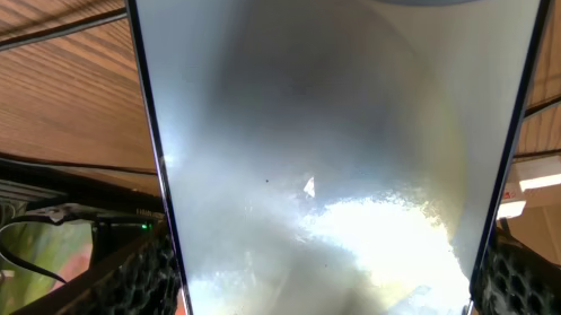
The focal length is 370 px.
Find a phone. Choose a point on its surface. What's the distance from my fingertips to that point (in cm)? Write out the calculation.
Where the fingertips would meet: at (331, 242), depth ≈ 9.5 cm
Phone: at (338, 25), depth ≈ 6.7 cm
Forward = object depth - fingertip depth = 6.7 - 9.5 = -2.8 cm
Right of the fingertips ≈ 0.1 cm
Down from the fingertips ≈ -5.0 cm
Distance = √(forward² + right² + down²) = √((-2.8)² + 0.1² + (-5.0)²) = 5.7 cm
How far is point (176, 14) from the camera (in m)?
0.067
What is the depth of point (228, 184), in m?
0.080
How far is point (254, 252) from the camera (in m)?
0.087
